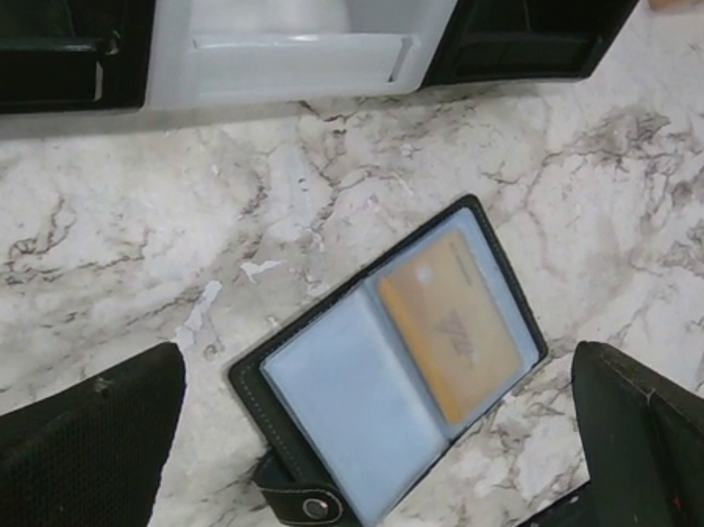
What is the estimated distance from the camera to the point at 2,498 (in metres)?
0.085

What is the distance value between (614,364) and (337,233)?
203 mm

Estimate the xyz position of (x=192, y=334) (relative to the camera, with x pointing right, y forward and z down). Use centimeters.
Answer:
(-6.3, 27.8, 2.9)

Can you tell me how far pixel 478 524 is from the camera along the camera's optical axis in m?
0.356

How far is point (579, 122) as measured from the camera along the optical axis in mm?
404

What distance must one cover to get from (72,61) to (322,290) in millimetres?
140

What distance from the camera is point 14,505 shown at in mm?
87

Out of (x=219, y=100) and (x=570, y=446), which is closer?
(x=219, y=100)

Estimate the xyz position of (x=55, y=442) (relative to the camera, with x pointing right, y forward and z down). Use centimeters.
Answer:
(-4.1, 9.7, 2.5)

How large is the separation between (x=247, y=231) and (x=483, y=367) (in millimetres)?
141

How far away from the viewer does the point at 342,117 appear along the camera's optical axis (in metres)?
0.317

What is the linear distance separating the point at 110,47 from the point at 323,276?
0.436ft

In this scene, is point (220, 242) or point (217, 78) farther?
point (220, 242)

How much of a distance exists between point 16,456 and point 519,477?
328 millimetres

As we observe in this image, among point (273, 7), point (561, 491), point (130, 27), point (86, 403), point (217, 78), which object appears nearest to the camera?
point (86, 403)

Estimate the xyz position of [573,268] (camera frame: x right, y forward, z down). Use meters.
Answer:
(0.134, 0.398, 0.003)

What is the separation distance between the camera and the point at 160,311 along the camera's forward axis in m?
0.272

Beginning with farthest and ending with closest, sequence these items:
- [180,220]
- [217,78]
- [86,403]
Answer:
[180,220]
[217,78]
[86,403]

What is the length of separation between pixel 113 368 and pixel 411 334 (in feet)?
0.692

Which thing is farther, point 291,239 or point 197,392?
point 291,239

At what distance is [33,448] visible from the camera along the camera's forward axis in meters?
0.092

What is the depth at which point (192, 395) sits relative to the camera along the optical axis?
10.94 inches

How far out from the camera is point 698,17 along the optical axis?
47.5 centimetres
